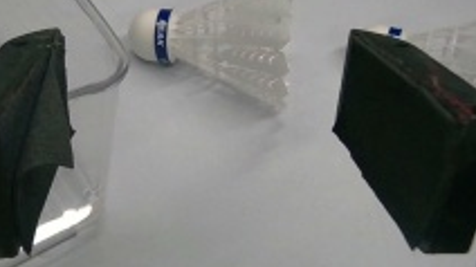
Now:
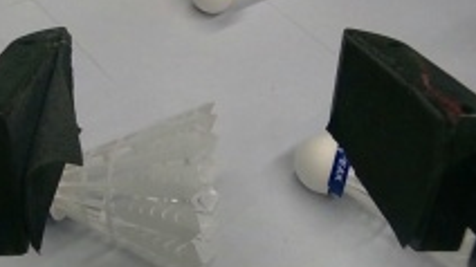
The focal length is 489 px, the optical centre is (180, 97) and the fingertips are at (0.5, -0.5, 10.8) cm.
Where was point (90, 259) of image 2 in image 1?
[193, 93]
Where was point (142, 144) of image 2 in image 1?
[241, 6]
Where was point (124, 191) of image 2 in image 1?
[228, 41]
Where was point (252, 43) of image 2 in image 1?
out of view
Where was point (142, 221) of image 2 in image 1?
[242, 62]
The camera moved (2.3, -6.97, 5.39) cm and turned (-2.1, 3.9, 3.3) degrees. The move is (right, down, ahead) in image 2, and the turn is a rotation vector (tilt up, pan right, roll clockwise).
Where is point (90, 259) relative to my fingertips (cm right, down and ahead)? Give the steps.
Match in image 1: (193, 93)
Lens distortion: small
With the camera's turn undone = (193, 93) rotated by (2.1, -3.9, -3.3) degrees = (159, 75)
Parallax in y = 75 - 259 = -184 px
Pixels from centre = 75 - 97 = -22 px
Depth = (focal length · move down - pixels from centre · move ahead) / parallax = (489 · (-6.97) - (-22) · 5.39) / (-184) = (-3408.33 - (-118.58)) / (-184) = -3289.75 / (-184) = 17.9 cm
Right of the camera = (x - centre x) · depth / focal length = (90 - 180) · 17.9 / 489 = -3.3 cm
Down from the camera = (y - centre y) · depth / focal length = (259 - 97) · 17.9 / 489 = 5.9 cm
From the fingertips = (right, down, depth) - fingertips = (-3.3, 5.9, 17.9) - (0.5, -0.5, 10.8) = (-3.8, 6.4, 7.1) cm
Between the fingers? no
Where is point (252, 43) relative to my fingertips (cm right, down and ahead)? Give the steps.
Match in image 1: out of view, so can't triangulate
Estimated depth ≈ 27.6 cm
Right of the camera = (x - centre x) · depth / focal length = (252 - 180) · 27.6 / 489 = 4.1 cm
Down from the camera = (y - centre y) · depth / focal length = (43 - 97) · 27.6 / 489 = -3.0 cm
From the fingertips = (right, down, depth) - fingertips = (4.1, -3.0, 27.6) - (0.5, -0.5, 10.8) = (3.6, -2.5, 16.8) cm
Between the fingers? no
